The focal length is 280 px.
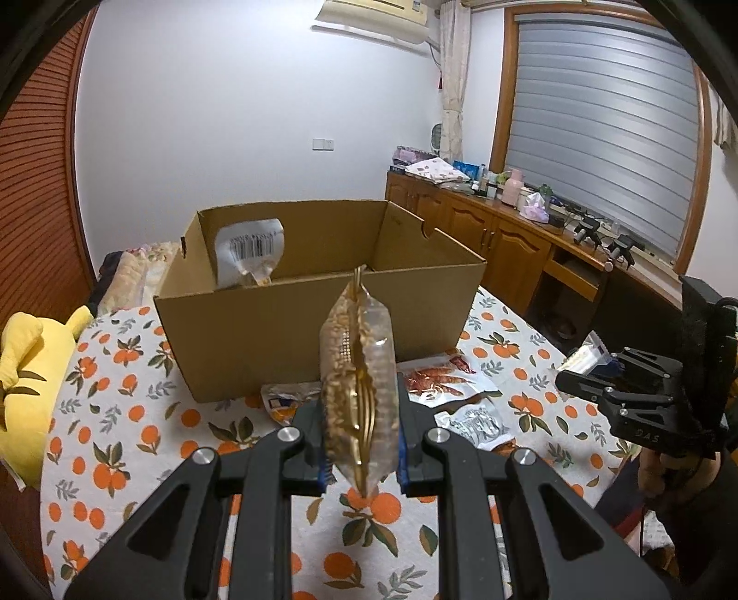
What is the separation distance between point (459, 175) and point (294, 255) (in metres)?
1.76

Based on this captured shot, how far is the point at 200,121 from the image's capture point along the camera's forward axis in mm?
1359

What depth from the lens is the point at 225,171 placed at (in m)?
1.66

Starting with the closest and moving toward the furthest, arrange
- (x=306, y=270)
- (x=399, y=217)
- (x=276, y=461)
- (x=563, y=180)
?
(x=276, y=461) < (x=399, y=217) < (x=306, y=270) < (x=563, y=180)

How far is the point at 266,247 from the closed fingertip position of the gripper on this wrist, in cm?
12.6

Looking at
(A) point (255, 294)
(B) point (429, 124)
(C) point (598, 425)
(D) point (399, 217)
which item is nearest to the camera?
(A) point (255, 294)

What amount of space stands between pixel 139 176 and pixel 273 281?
189.4 cm

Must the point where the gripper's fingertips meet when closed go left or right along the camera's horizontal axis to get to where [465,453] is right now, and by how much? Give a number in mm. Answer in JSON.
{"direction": "right", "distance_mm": 29}

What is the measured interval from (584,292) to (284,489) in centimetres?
138.8

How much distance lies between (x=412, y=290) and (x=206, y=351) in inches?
7.25

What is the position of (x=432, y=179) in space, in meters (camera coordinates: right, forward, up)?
(0.432, 1.719, 0.843)

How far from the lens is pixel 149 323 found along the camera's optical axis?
30.8 centimetres

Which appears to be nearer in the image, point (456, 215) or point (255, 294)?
point (255, 294)

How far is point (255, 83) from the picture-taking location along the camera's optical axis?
1.38 meters

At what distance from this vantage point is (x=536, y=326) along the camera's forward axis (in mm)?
1445

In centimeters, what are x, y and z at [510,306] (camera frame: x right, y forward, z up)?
(79.4, 143.5, 0.1)

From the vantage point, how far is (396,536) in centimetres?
15.7

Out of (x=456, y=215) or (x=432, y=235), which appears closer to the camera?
(x=432, y=235)

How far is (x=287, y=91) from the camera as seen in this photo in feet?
4.97

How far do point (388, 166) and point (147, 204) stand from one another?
195.6 cm

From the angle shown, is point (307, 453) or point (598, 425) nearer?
point (307, 453)

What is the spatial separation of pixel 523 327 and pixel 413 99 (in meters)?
2.36

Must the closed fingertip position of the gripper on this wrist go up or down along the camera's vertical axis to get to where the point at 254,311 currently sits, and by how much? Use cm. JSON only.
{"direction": "up", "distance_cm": 3.1}

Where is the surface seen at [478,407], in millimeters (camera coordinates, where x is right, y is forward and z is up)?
(109, 253, -99)

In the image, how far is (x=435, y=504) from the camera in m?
0.18

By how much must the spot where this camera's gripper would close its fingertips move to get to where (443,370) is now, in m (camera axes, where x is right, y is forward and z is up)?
(0.080, 0.156, -0.032)

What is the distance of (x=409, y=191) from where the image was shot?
2.04 meters
